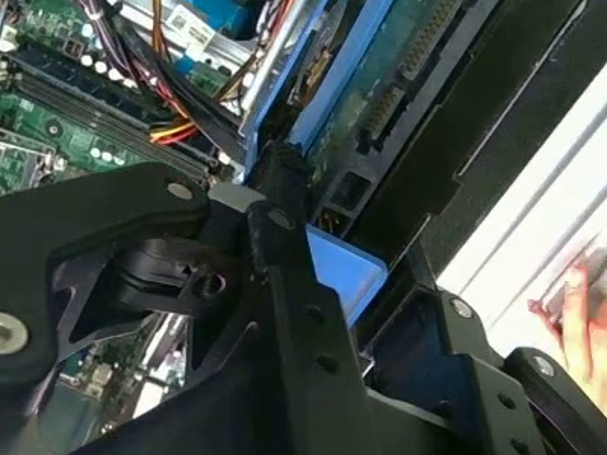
[INFO] camera-to-pixel (474, 83) distance: 0.118 meters.
[INFO] pixel (582, 411) distance from viewpoint: 0.105 meters.
[INFO] the disk @ (421, 49) depth value: 0.116 meters.
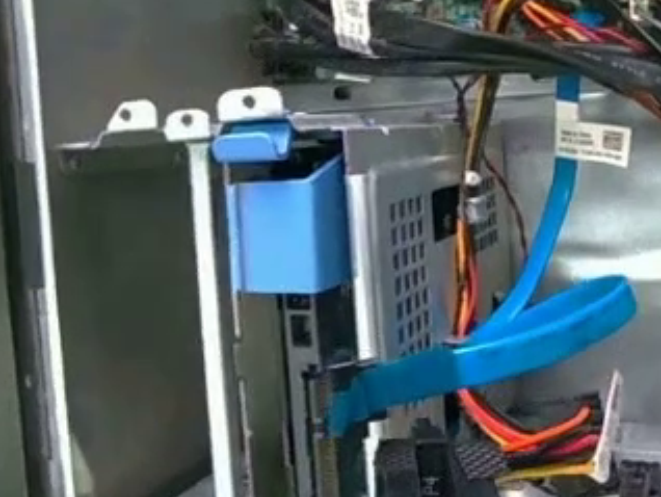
[INFO] camera-to-pixel (73, 487) distance: 0.220 meters.
[INFO] pixel (628, 23) distance from viewpoint: 0.231 meters.
[INFO] pixel (601, 92) depth value: 0.283 meters.
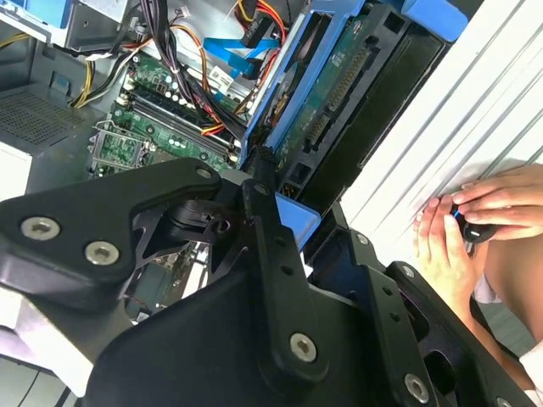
[INFO] camera-to-pixel (102, 166) distance: 0.451 meters.
[INFO] the disk @ (339, 102) distance from viewpoint: 0.113 meters.
[INFO] pixel (173, 45) depth value: 0.324 meters.
